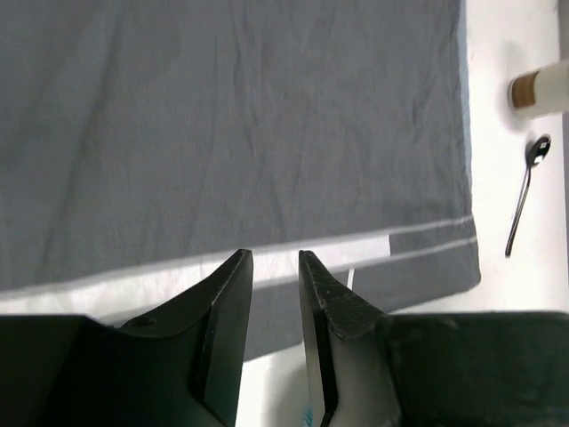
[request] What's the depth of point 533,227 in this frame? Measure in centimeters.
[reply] Approx. 57.7 cm
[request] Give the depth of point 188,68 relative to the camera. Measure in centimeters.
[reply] Approx. 29.0 cm
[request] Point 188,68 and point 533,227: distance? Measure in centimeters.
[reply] Approx. 59.0 cm
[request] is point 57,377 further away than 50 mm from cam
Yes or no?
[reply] No
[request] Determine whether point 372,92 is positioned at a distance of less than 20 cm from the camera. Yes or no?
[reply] No
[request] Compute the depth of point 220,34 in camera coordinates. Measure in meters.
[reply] Approx. 0.304 m
